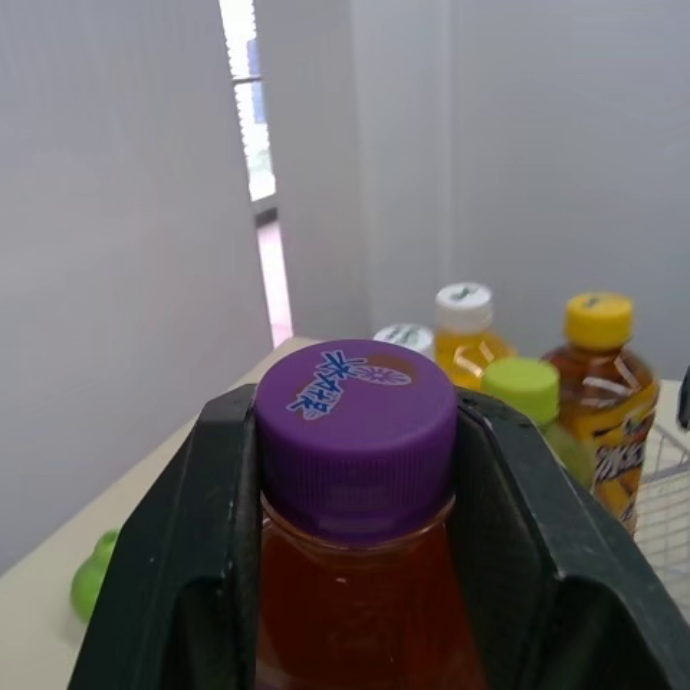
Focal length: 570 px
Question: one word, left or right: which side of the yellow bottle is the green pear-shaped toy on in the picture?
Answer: left

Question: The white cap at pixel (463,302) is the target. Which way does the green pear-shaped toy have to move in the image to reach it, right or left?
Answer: right

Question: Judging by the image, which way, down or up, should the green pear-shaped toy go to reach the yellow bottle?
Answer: up

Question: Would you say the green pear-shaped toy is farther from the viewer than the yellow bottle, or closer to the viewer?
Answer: farther

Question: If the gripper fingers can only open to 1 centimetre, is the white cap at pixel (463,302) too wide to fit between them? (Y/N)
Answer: Y

